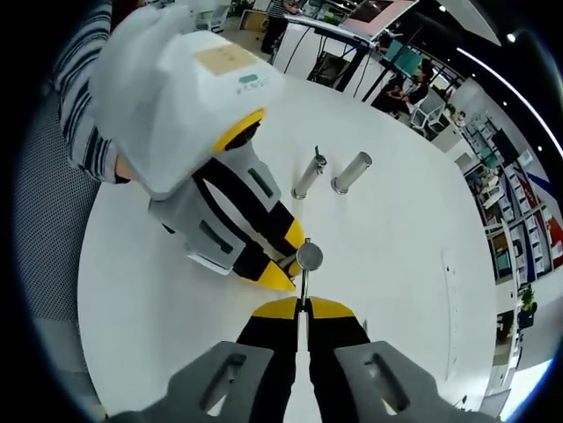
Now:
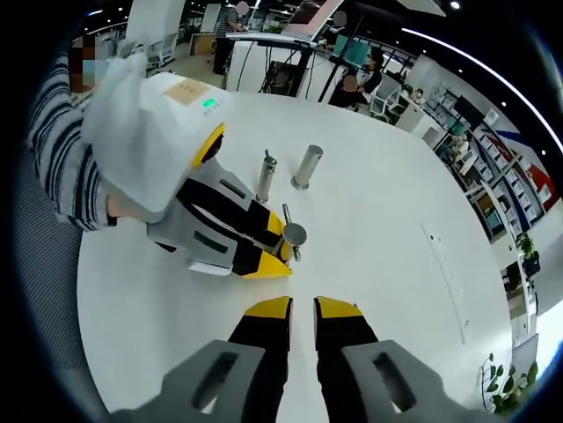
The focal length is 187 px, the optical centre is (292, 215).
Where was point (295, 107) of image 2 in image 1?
[343, 104]
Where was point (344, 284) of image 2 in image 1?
[360, 299]
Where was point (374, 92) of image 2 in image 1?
[417, 105]
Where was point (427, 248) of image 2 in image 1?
[441, 279]
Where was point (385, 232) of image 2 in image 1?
[408, 254]
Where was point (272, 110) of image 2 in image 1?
[320, 102]
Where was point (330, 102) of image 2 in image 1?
[373, 104]
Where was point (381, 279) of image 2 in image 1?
[394, 301]
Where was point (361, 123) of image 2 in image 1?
[404, 135]
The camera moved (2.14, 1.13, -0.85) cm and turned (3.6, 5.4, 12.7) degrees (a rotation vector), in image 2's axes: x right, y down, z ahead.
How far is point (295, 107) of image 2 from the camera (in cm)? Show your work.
Same point in image 1: (343, 104)
Lens distortion: too large to triangulate
Depth ~ 42.7 cm
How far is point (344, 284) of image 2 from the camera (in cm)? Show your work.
Same point in image 1: (360, 299)
Lens distortion: too large to triangulate
Depth ~ 20.0 cm
